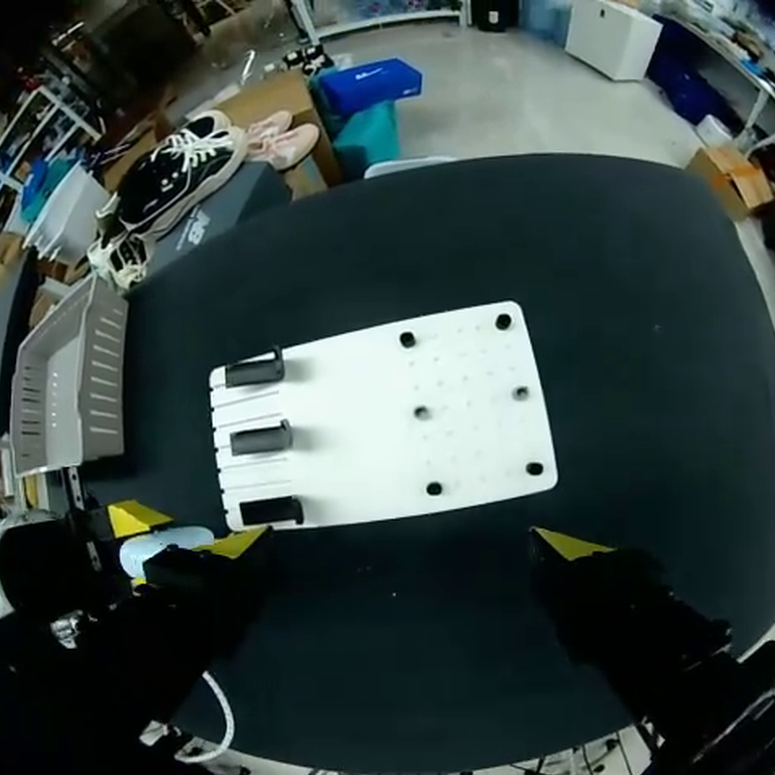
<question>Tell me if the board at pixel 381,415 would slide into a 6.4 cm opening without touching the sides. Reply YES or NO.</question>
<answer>NO</answer>
